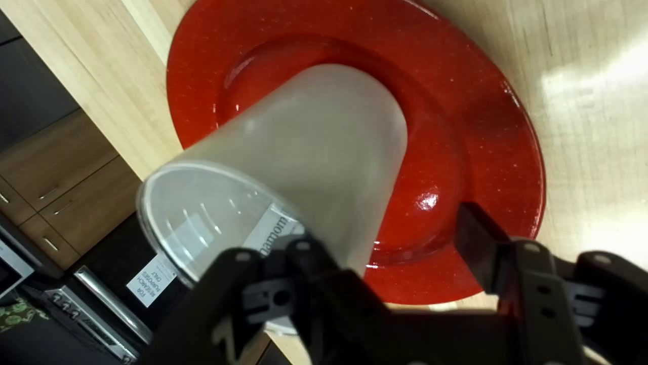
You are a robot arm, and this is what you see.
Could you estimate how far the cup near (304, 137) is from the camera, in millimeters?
155
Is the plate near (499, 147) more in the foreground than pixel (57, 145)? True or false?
True
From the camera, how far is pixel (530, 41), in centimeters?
16.6
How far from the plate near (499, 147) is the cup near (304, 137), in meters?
0.098
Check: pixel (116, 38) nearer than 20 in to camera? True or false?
True
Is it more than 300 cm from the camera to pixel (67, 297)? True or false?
False
